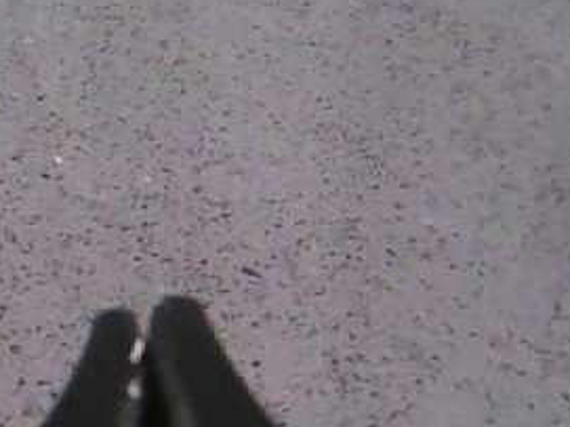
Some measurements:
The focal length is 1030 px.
Prompt: Distance from camera to the spot at 362,144: does it exceed 20 cm? Return a boolean.
Response: True

Prompt: How far are the spot at 240,110 and the spot at 266,11 from each other, in cm? Digits only.
Response: 6.6

Prompt: quick q: the spot at 242,371 farther from cam than the spot at 266,11? Return a boolean.
Response: False

